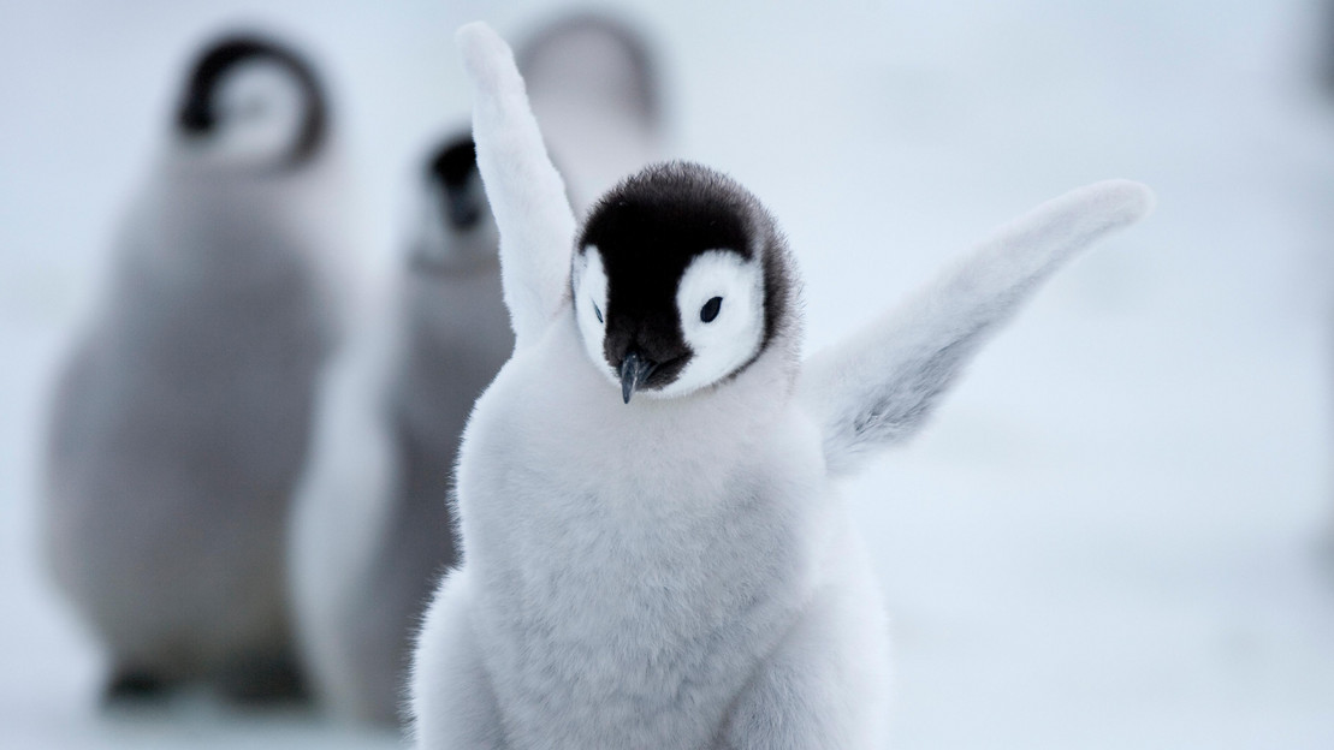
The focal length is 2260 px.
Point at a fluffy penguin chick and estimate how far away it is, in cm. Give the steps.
Pixel: (200, 388)
Opposite edges: (152, 691), (259, 41)
Span in the image = √((259 - 152)² + (691 - 41)²) = 659 px
True span ≈ 37.0 cm
Distance = focal length × true span / span in the image = 2260 × 37.0 / 659 = 126.9 cm
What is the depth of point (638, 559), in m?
0.79
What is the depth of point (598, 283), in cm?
75.7
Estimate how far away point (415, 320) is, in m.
1.18
